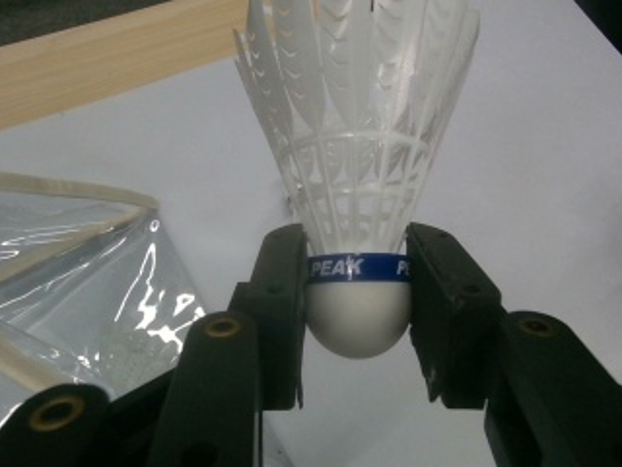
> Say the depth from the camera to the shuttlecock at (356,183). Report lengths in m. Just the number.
0.074
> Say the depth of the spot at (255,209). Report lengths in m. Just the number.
0.353
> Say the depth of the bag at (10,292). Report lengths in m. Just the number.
0.294
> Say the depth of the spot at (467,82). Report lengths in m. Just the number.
0.450
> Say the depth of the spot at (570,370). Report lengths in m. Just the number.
0.060
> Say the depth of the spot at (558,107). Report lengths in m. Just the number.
0.464
